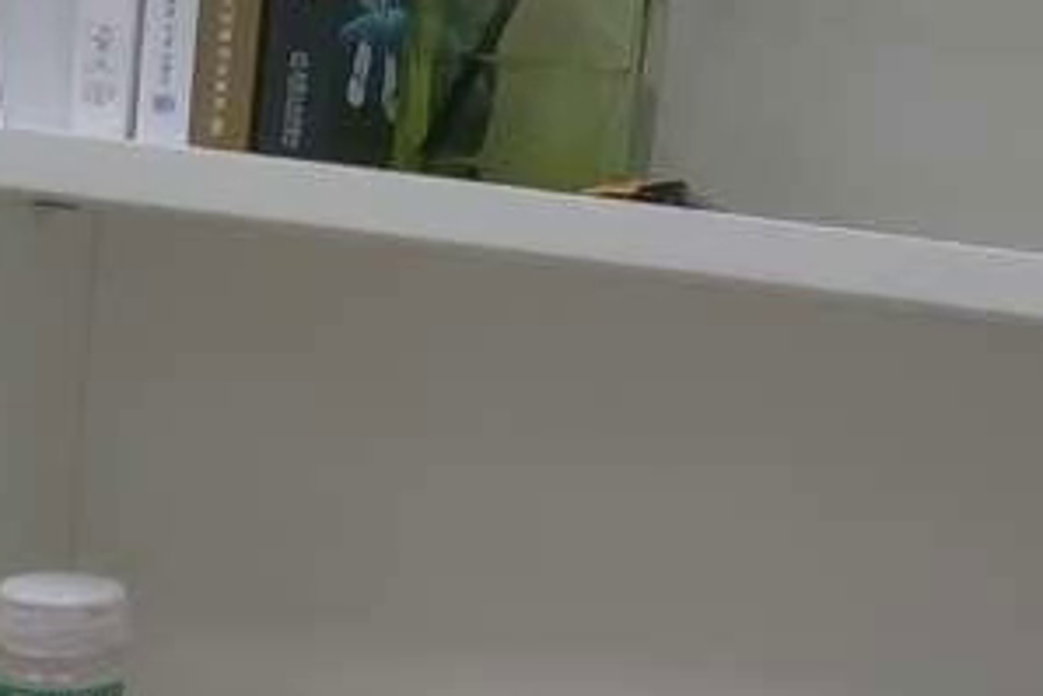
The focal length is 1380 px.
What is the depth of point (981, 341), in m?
0.636
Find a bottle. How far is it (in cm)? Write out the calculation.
Pixel: (533, 50)
Endpoints: (407, 19), (661, 49)
Apparent span = √((661 - 407)² + (49 - 19)²) = 256 px
Physical span ≈ 9.4 cm
Distance = focal length × physical span / apparent span = 1380 × 9.4 / 256 = 50.7 cm
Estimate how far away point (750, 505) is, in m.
0.648
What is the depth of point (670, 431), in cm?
64.5
